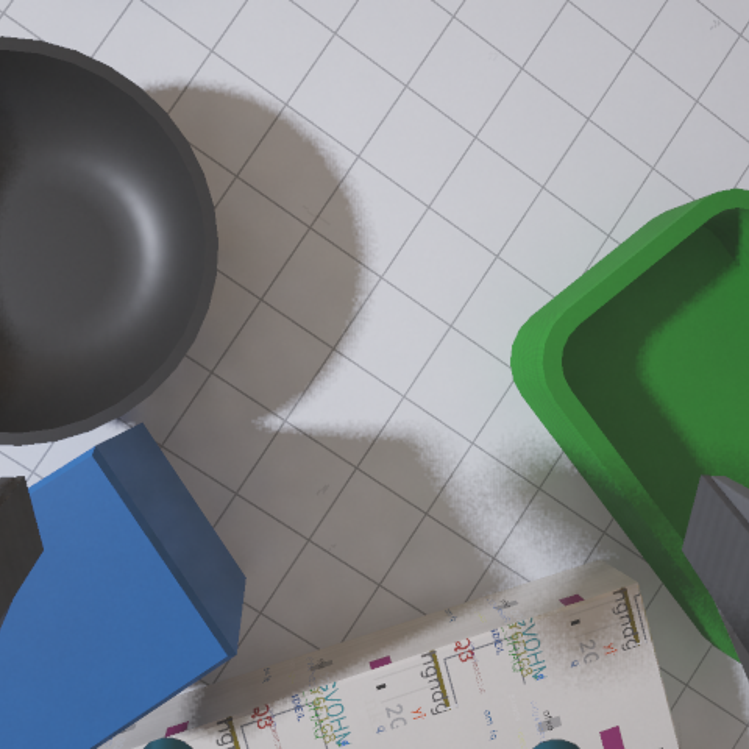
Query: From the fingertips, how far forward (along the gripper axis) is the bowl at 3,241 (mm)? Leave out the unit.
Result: 79
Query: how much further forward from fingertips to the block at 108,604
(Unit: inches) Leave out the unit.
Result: 0.3
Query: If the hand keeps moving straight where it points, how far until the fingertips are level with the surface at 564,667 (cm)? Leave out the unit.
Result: 3.4
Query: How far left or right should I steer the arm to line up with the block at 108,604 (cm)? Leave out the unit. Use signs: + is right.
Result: -4.9
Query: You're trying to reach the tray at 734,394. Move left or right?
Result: right
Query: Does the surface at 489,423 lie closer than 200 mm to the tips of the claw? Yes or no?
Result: yes
